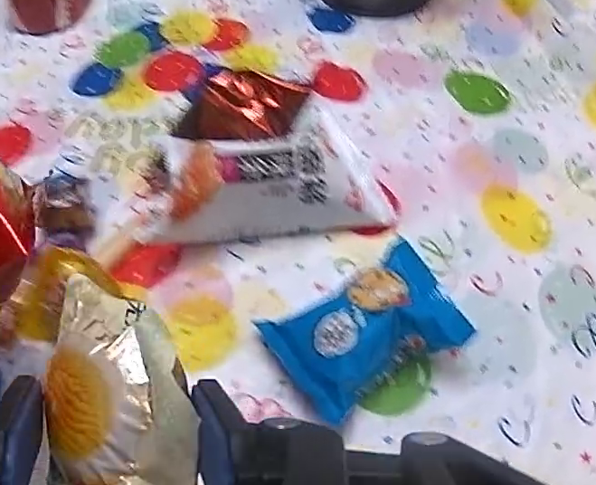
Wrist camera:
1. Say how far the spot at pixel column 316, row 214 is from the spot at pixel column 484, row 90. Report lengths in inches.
7.1 in
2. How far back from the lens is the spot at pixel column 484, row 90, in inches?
17.8 in
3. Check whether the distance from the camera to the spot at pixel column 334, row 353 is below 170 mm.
No
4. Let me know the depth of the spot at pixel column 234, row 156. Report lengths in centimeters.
33.0 cm
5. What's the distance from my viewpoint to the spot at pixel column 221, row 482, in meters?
0.100 m
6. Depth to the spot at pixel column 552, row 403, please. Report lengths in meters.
0.298 m
